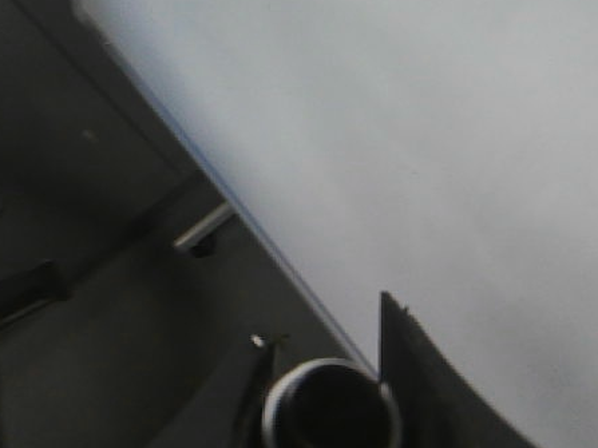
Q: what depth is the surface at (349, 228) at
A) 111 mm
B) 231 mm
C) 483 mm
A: C
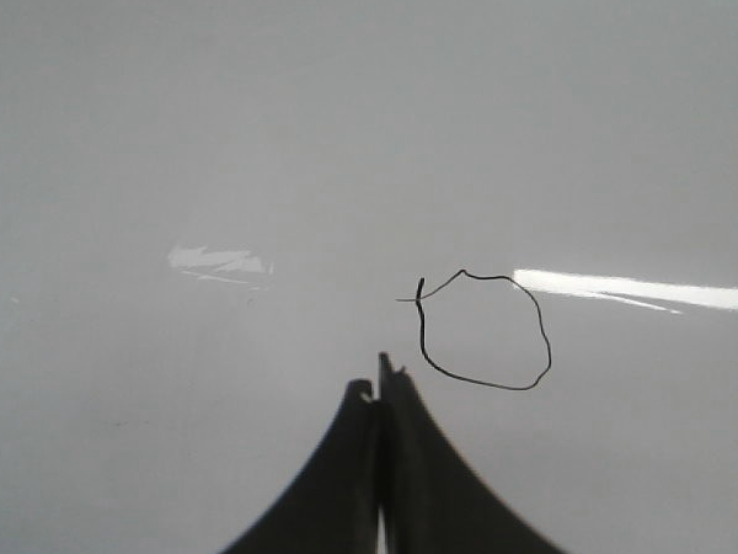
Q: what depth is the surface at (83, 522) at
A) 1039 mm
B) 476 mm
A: B
